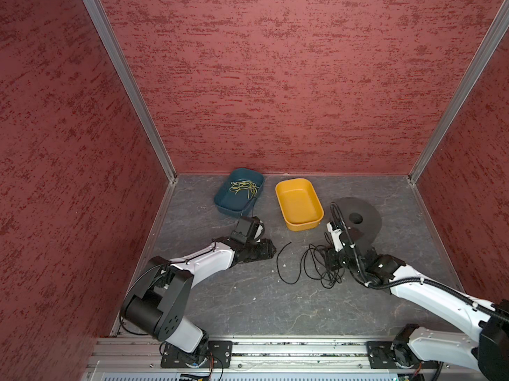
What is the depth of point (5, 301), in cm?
51.9
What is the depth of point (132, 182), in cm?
95.4
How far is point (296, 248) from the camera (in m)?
0.988
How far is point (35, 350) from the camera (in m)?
0.583
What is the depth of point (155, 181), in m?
1.139
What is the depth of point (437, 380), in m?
0.713
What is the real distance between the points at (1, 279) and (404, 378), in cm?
102.1
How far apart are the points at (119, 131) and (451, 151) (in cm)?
124.7
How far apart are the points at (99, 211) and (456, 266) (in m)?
1.281
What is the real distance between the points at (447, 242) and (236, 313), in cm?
87.2
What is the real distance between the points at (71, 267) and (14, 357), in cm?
20.8
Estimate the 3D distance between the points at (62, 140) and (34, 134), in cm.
7.4
